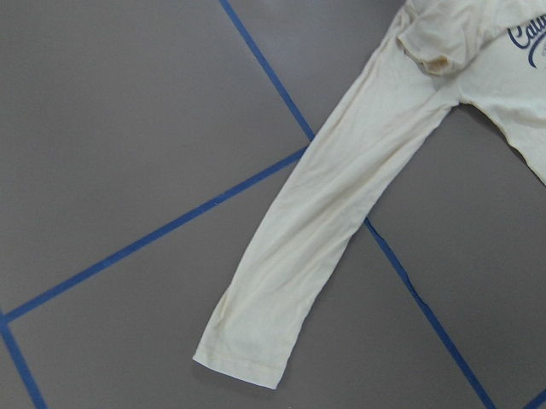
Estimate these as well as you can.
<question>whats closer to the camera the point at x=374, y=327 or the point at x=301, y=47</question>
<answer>The point at x=374, y=327, I think.</answer>
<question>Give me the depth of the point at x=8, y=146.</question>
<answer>About 17.9 inches from the camera.</answer>
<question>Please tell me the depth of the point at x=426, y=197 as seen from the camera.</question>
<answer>I'd say 19.5 inches.</answer>
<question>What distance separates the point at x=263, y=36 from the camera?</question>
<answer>It's roughly 20.6 inches from the lens.</answer>
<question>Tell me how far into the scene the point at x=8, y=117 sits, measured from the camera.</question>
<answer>Approximately 18.2 inches.</answer>
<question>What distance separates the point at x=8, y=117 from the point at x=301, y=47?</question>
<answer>14.5 inches or so.</answer>
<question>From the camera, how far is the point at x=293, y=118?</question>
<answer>Roughly 19.7 inches from the viewpoint.</answer>
